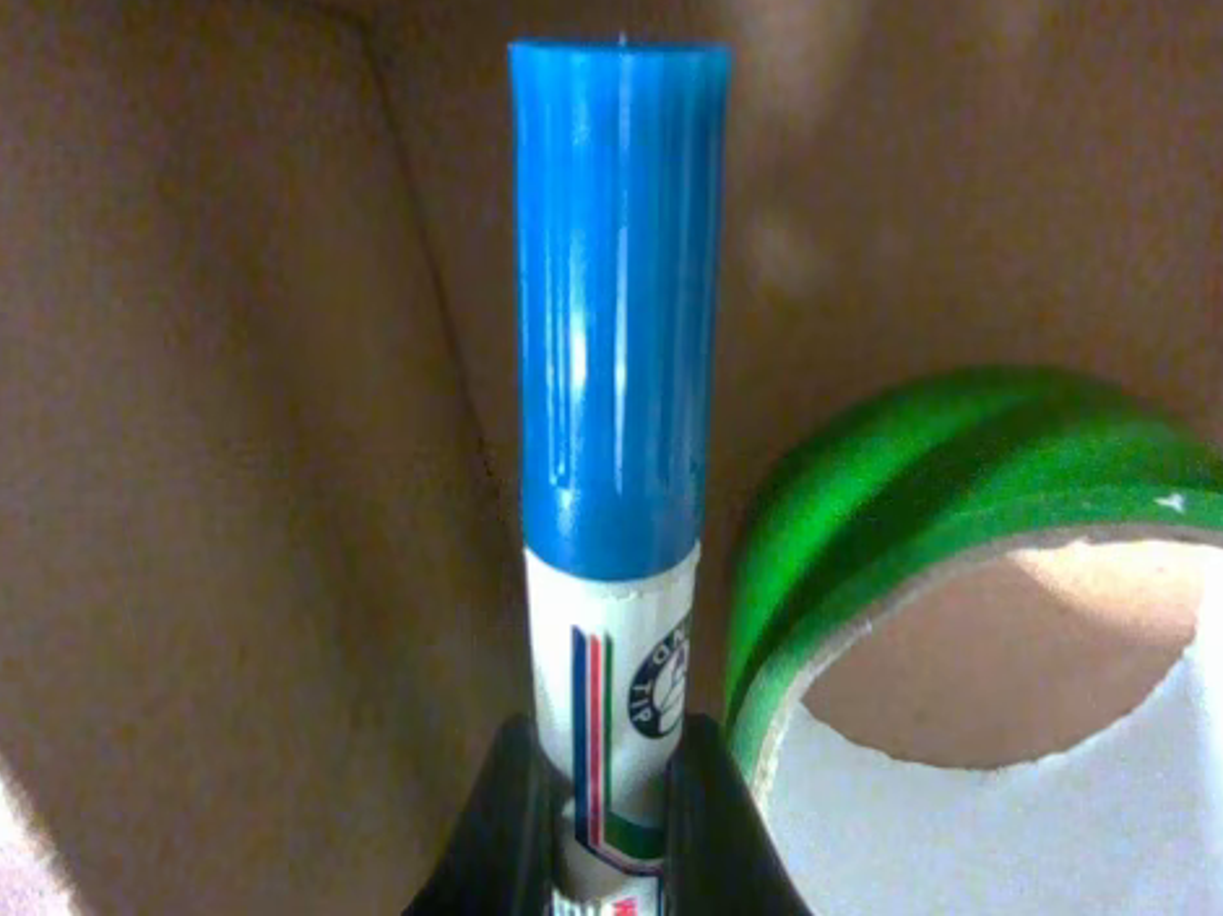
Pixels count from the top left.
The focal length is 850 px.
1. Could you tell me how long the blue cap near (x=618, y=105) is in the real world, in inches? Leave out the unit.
1.6
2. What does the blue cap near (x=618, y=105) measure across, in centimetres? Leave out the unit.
1.5
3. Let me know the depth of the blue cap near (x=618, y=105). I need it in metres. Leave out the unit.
0.057
